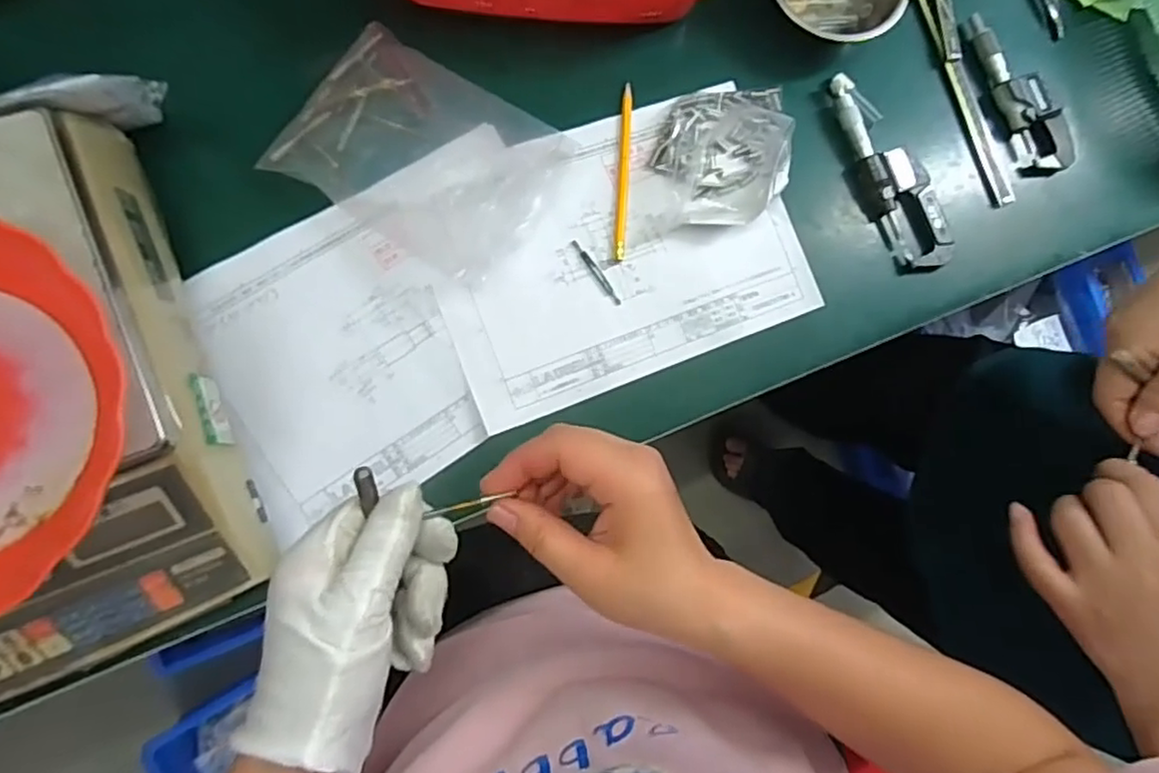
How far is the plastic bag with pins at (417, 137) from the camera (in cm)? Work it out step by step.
Opposite edges: (311, 94), (532, 226)
Actual size across the view ~ 19.7 cm
Size in pixels = sqrt((532 - 311)**2 + (226 - 94)**2) = 257 px
Focal length ~ 670 px
Depth = focal length * actual size / size in pixels = 670 * 19.7 / 257 = 51.4 cm
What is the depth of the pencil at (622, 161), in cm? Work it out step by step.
Opposite edges: (628, 81), (618, 263)
Actual size across the view ~ 14.9 cm
Size in pixels = sqrt((628 - 618)**2 + (263 - 81)**2) = 182 px
Depth = focal length * actual size / size in pixels = 670 * 14.9 / 182 = 54.9 cm
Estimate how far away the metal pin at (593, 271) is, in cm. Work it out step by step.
Opposite edges: (573, 239), (620, 304)
Actual size across the view ~ 6.4 cm
Size in pixels = sqrt((620 - 573)**2 + (304 - 239)**2) = 80 px
Depth = focal length * actual size / size in pixels = 670 * 6.4 / 80 = 53.6 cm
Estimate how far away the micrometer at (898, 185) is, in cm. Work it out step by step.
Opposite edges: (845, 75), (926, 272)
Actual size across the view ~ 18.9 cm
Size in pixels = sqrt((926 - 845)**2 + (272 - 75)**2) = 213 px
Depth = focal length * actual size / size in pixels = 670 * 18.9 / 213 = 59.5 cm
